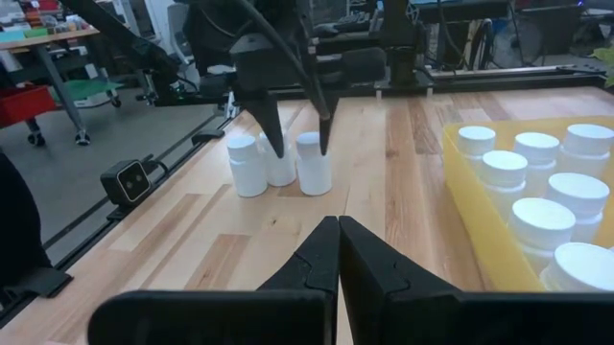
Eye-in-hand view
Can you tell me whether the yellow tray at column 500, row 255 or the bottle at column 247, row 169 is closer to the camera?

The yellow tray is the nearer one.

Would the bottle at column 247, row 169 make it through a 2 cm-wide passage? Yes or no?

No

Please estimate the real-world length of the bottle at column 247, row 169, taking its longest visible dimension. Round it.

Somewhere around 3 in.

